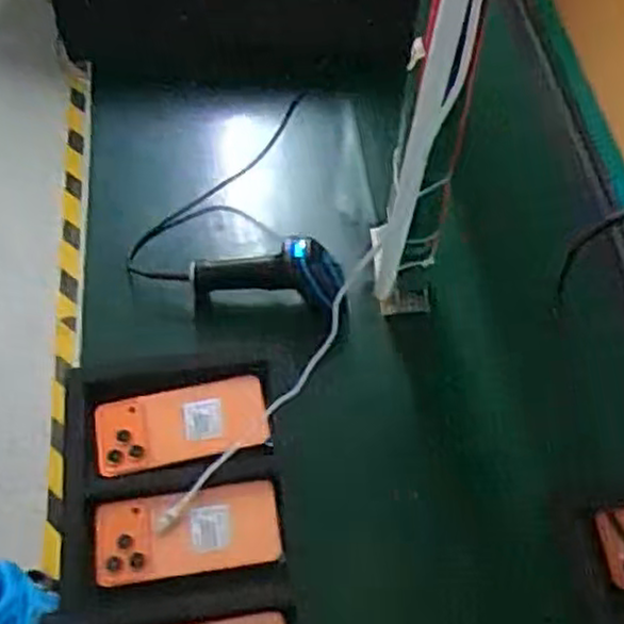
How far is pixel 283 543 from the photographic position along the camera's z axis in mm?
701

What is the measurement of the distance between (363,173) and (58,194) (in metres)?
1.170

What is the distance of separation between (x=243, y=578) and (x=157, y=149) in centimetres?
64.3

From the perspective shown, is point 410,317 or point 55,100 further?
point 55,100

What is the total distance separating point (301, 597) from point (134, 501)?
17.5 centimetres

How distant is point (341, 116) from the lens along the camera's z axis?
112.2 centimetres

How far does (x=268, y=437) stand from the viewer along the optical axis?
753 millimetres

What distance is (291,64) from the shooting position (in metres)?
1.108

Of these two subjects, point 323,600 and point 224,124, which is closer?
point 323,600

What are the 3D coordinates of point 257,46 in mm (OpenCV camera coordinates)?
(-76, -369, 1096)

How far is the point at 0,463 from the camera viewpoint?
158.9cm

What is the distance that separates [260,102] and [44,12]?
4.198ft

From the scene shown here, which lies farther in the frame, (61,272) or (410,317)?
(61,272)

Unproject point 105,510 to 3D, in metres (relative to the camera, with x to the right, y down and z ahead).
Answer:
(-0.188, 0.181, 0.711)

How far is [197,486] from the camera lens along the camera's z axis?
2.386 ft

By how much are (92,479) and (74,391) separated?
10.0 centimetres

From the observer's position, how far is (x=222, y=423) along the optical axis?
2.505 ft

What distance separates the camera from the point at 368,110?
1.107 meters

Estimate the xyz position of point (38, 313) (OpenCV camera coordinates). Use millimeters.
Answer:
(-629, 4, 1802)

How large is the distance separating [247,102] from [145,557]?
0.719 m

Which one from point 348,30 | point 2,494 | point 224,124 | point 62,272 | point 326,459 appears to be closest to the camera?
point 326,459

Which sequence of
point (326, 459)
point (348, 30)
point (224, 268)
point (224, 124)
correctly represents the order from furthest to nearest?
point (224, 124) > point (348, 30) > point (224, 268) > point (326, 459)

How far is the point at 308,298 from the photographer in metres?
0.893
